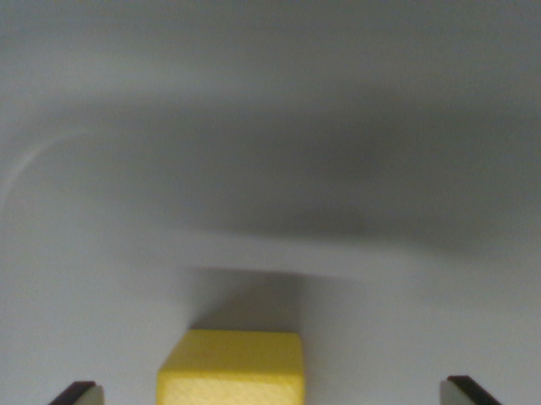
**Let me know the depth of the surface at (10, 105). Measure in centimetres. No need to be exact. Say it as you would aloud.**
twenty centimetres

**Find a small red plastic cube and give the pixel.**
not visible

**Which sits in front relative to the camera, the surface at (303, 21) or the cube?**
the cube

